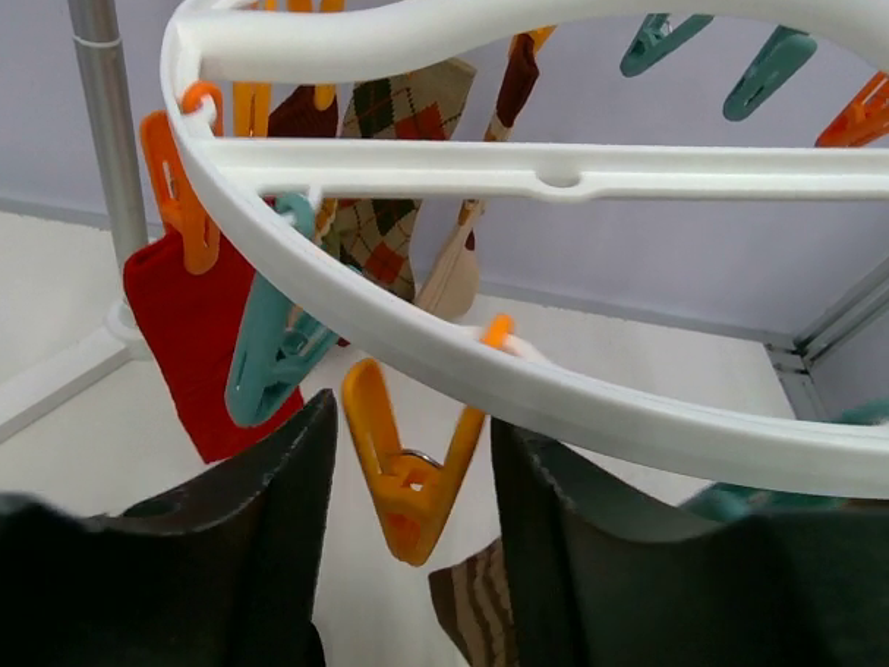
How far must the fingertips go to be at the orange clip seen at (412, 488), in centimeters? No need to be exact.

approx 2 centimeters

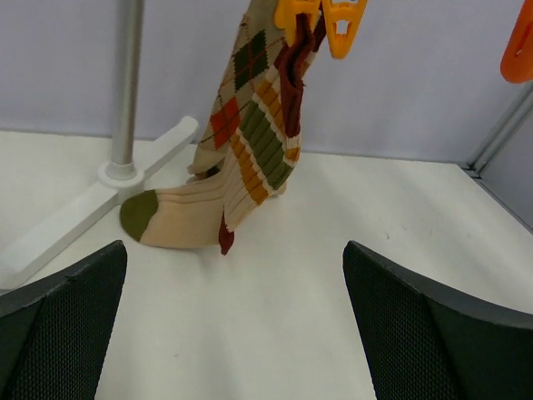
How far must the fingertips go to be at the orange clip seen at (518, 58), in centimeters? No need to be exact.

approx 17 centimeters

